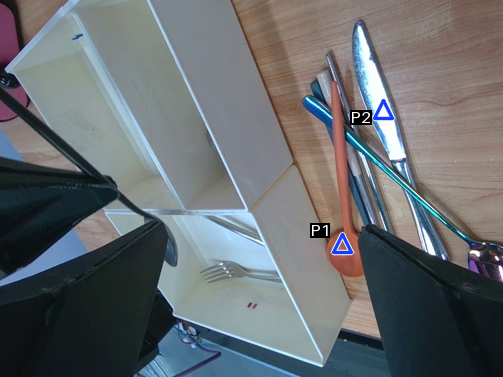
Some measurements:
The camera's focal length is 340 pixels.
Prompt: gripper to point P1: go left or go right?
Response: right

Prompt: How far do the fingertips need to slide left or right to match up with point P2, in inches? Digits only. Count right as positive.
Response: 3.1

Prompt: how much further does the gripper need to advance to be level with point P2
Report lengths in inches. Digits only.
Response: 3.7

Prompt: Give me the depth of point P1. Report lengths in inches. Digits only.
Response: 11.7

